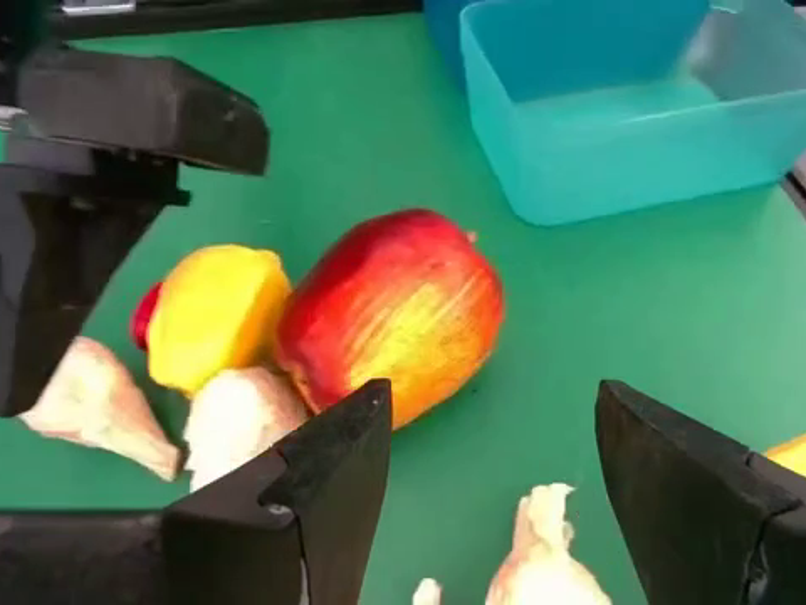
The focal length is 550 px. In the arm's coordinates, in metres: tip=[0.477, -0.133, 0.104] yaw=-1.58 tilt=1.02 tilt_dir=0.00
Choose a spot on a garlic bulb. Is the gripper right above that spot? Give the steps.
Garlic bulb: pixel (543, 550)
Going straight down, the gripper lands at: (482, 548)
Error right in the image ≈ 0.018 m
Error up in the image ≈ -0.007 m
Image right, in the arm's axes = (cos(yaw), sin(yaw)) = (cos(-1.58), sin(-1.58)) = (-0.009, -1.000)
Image up, in the arm's axes = (-sin(yaw), cos(yaw)) = (1.000, -0.009)
Move = error right × image right + error up × image up = 0.018 × (-0.009, -1.000) + (-0.007) × (1.000, -0.009) = (-0.007, -0.018) m
New position = tip + move = (0.477, -0.133) + (-0.007, -0.018) = (0.470, -0.151) m
Distance to move = √((-0.007)² + (-0.018)²) = 0.019 m
Lined up (within 0.02 m)? 0.019 < 0.02, so yes
